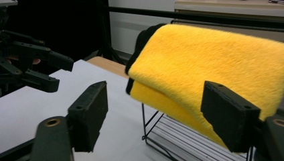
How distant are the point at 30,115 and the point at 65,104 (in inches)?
4.12

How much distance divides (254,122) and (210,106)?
0.025 meters

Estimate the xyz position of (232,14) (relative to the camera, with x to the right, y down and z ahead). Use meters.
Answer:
(0.684, -0.494, 1.086)

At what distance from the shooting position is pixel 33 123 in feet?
1.389

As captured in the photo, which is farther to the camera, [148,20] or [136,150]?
[148,20]

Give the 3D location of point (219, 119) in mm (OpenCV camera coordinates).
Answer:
(44, 22, 82)

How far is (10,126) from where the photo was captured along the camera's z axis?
0.419 metres

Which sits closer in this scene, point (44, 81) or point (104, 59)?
point (44, 81)

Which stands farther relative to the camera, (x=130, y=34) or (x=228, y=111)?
(x=130, y=34)

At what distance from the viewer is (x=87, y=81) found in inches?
22.97

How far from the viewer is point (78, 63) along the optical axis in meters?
0.712

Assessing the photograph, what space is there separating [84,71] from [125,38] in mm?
1343

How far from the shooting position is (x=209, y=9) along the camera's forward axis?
1.156m

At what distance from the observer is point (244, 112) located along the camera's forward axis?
0.065 m

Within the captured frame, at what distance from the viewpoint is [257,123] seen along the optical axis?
0.220 ft

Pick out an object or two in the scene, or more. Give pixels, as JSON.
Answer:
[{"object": "cloth", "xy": [208, 74]}]

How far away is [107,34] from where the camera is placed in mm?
1670

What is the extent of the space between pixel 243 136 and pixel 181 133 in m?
0.332
